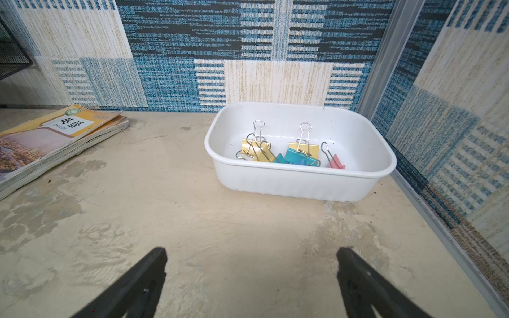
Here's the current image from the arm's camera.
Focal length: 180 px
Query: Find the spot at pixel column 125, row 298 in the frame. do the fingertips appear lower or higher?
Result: higher
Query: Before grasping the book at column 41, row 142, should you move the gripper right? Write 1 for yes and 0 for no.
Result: 0
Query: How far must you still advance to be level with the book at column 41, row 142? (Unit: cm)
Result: around 22.9 centimetres
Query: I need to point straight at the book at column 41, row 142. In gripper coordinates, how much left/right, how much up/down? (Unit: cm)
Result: left 37.7 centimetres; down 3.2 centimetres
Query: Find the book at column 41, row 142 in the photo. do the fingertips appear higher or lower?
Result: lower
